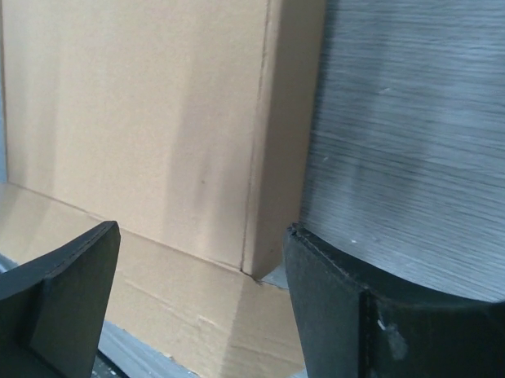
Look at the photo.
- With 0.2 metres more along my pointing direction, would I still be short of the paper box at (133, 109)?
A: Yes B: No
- B
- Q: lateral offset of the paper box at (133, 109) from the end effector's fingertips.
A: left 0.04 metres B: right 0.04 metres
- A
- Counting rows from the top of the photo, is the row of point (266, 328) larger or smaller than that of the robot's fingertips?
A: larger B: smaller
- A
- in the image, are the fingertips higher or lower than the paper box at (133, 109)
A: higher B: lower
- B
